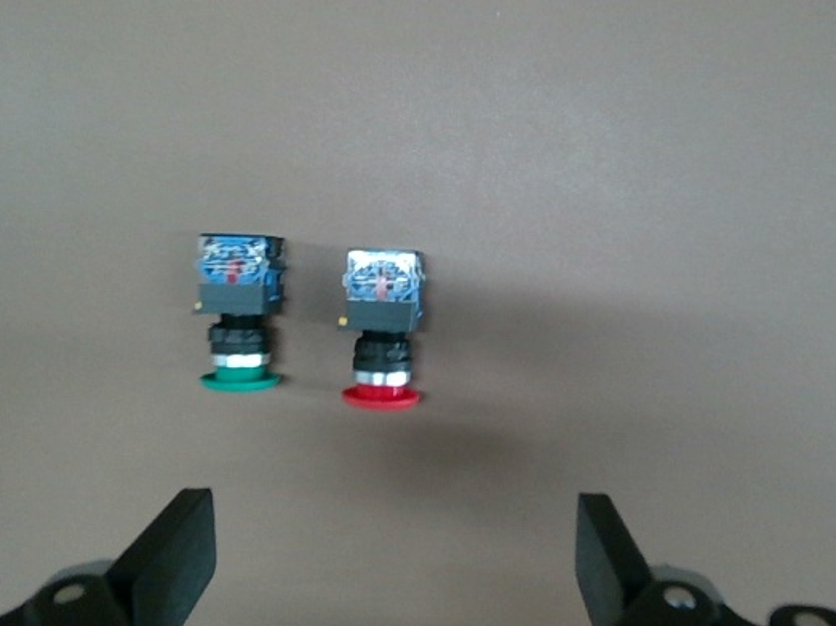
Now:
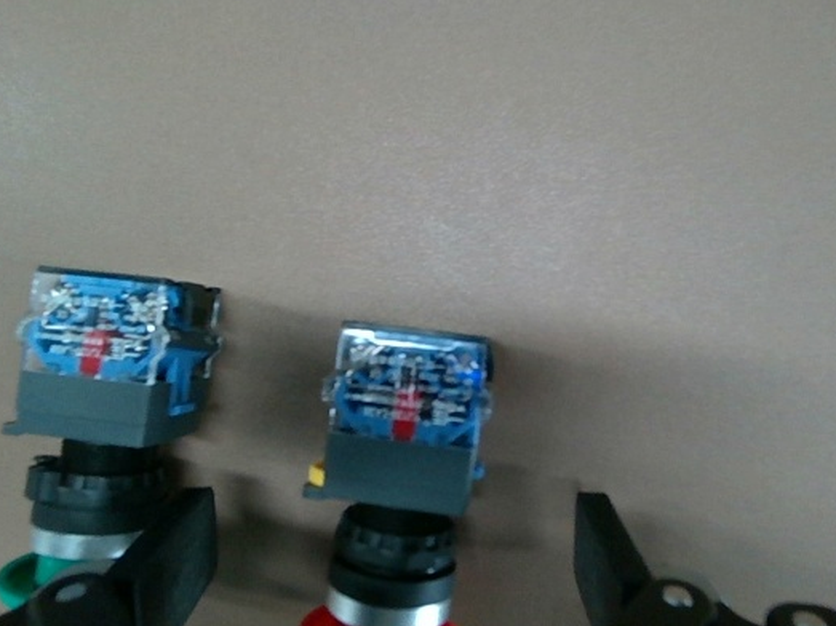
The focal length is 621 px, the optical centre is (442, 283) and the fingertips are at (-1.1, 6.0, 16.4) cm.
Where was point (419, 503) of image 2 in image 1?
[389, 327]
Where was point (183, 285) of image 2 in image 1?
[268, 237]
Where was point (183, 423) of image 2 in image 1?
[274, 305]
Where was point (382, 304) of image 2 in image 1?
[368, 239]
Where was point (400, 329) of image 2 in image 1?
[375, 249]
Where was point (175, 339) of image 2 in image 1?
[269, 263]
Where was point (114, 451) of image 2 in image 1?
[246, 317]
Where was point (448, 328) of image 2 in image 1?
[400, 247]
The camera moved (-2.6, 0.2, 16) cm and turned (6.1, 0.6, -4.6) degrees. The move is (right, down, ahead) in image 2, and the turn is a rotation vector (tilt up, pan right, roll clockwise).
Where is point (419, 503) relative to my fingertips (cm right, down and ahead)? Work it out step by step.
In image 1: (389, 327)
Lens distortion: small
With the camera's turn undone = (389, 327) rotated by (-6.1, -0.6, 4.6) degrees = (376, 389)
Parallax in y = 389 - 503 = -114 px
Pixels from centre = 389 - 283 = 106 px
Depth = (focal length * move down - pixels from centre * move ahead) / parallax = (621 * 0.2 - 106 * 16) / (-114) = (124.2 - 1696) / (-114) = -1571.8 / (-114) = 13.8 cm
Right of the camera = (x - centre x) * depth / focal length = (419 - 442) * 13.8 / 621 = -0.5 cm
Down from the camera = (y - centre y) * depth / focal length = (503 - 283) * 13.8 / 621 = 4.9 cm
From the fingertips = (right, down, depth) - fingertips = (-0.5, 4.9, 13.8) - (-1.1, 6.0, 16.4) = (0.6, -1.1, -2.6) cm
Would the fingertips close on that exact spot? maybe
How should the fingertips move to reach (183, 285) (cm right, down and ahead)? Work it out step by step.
In image 1: (268, 237)
Lens distortion: small
With the camera's turn undone = (268, 237) rotated by (-6.1, -0.6, 4.6) degrees = (263, 289)
Parallax in x = 263 - 183 = 80 px
Pixels from centre = 263 - 442 = -179 px
Depth = (focal length * move right - pixels from centre * move ahead) / parallax = (621 * (-2.6) - (-179) * 16) / 80 = (-1614.6 - (-2864)) / 80 = 1249.4 / 80 = 15.6 cm
Right of the camera = (x - centre x) * depth / focal length = (183 - 442) * 15.6 / 621 = -6.5 cm
Down from the camera = (y - centre y) * depth / focal length = (285 - 283) * 15.6 / 621 = 0.1 cm
From the fingertips = (right, down, depth) - fingertips = (-6.5, 0.1, 15.6) - (-1.1, 6.0, 16.4) = (-5.4, -5.9, -0.8) cm
Would the fingertips close on that exact spot? no
